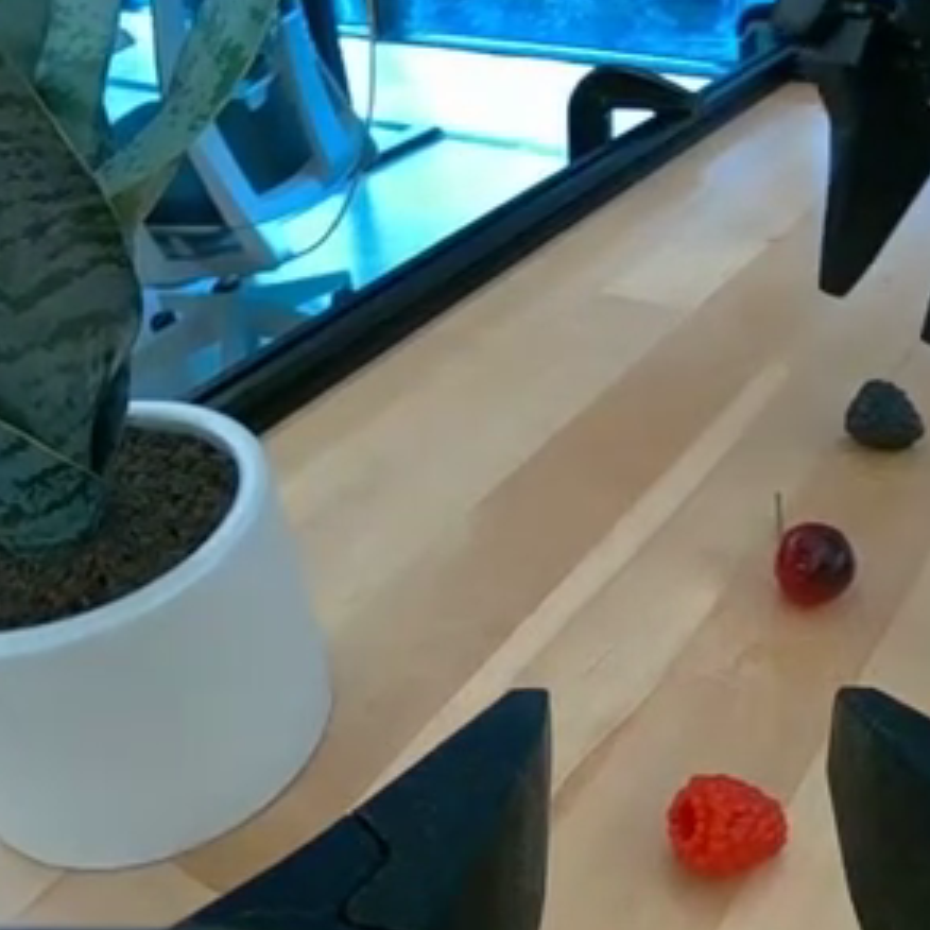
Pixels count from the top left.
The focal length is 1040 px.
<question>Would a ruler show the red raspberry as wider than 0.6 in?</question>
<answer>yes</answer>
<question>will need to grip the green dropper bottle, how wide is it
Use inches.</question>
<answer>no green dropper bottle in this image</answer>
